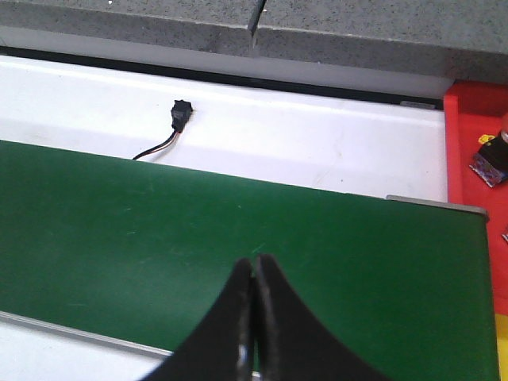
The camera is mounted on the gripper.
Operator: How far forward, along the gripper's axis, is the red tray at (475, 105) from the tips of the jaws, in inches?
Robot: About 13.4 in, forward only.
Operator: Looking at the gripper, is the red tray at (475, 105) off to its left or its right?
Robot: I'd say right.
